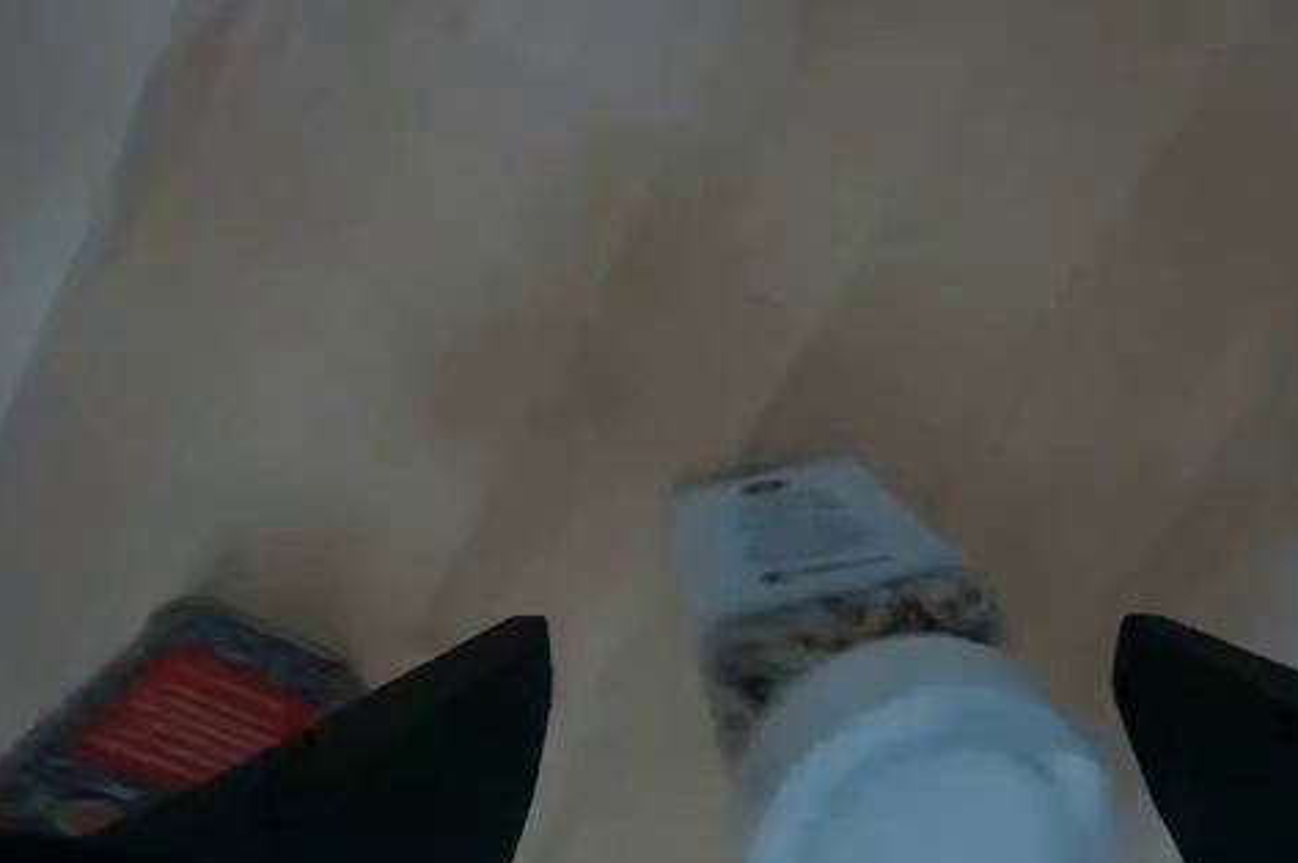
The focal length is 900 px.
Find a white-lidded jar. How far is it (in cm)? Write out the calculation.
Location: (922, 781)
Edges: (733, 760), (1040, 695)
Span in the image = √((1040 − 733)² + (760 − 695)²) = 314 px
True span ≈ 3.8 cm
Distance from the camera = focal length × true span / span in the image = 900 × 3.8 / 314 = 10.9 cm
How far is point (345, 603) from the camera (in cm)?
19.3
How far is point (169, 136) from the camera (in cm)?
16.3
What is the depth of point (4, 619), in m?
0.18
